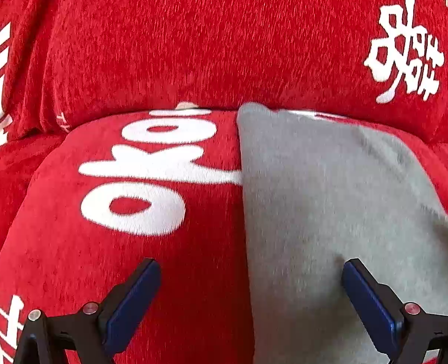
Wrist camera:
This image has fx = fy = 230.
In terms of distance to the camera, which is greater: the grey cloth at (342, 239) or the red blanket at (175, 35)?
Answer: The red blanket.
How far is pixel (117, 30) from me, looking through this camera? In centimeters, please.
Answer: 23.0 centimeters.
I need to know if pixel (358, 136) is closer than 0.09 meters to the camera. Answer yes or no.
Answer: No.
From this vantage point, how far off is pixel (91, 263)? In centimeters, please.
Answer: 16.9 centimeters.
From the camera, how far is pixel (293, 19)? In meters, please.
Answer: 0.222 meters.
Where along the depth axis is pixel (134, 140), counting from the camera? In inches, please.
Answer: 11.5 inches.
